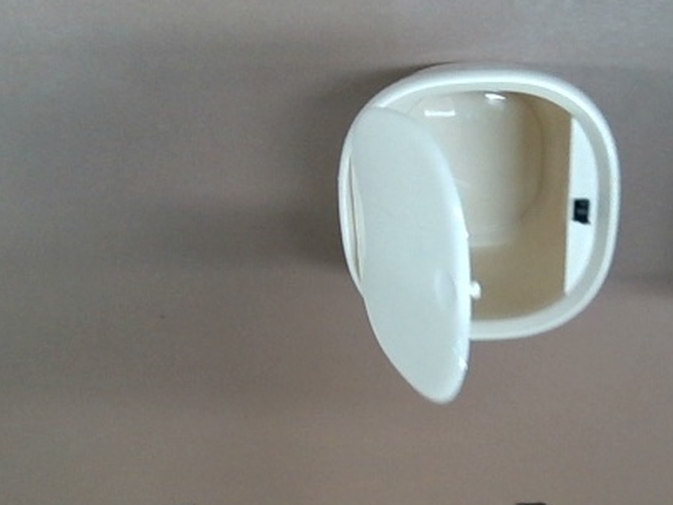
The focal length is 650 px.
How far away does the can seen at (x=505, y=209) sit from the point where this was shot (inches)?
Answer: 16.8
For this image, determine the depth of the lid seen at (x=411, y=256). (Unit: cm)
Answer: 25.4
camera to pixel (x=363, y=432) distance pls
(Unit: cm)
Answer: 51.4
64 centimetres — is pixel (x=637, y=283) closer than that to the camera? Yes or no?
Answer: Yes.
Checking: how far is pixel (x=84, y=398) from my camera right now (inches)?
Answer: 21.6
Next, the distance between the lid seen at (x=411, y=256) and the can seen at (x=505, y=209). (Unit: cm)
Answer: 19.4
